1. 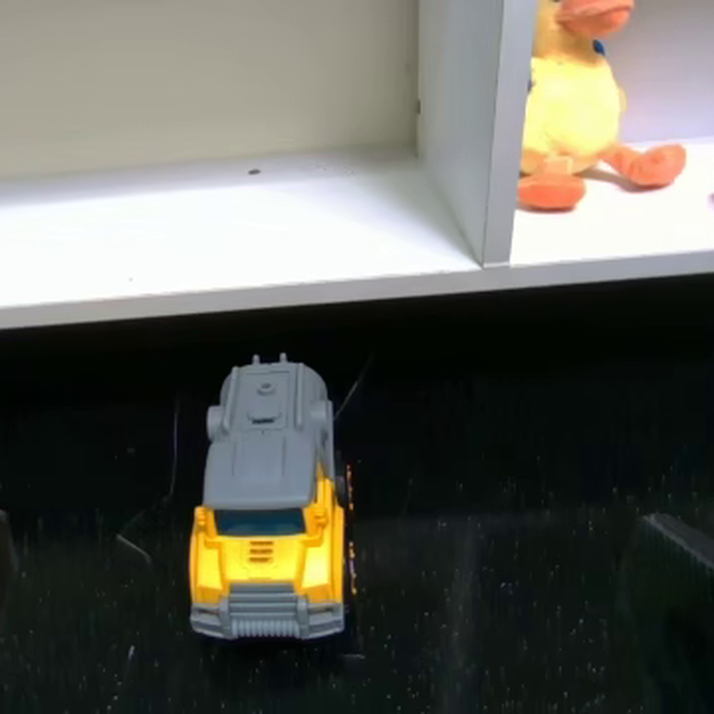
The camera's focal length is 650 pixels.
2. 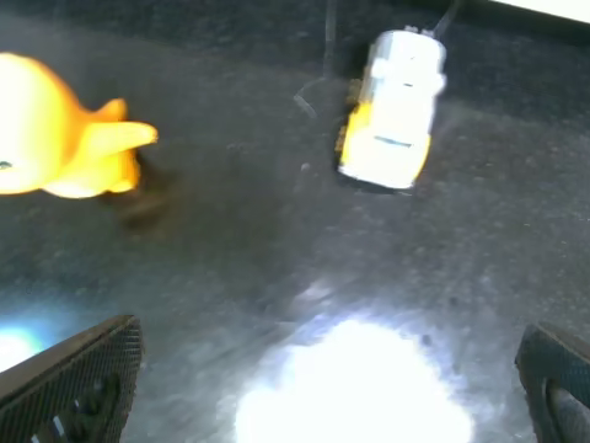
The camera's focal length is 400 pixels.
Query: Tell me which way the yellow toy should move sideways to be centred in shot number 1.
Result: Left
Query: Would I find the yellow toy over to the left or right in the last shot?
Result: Left
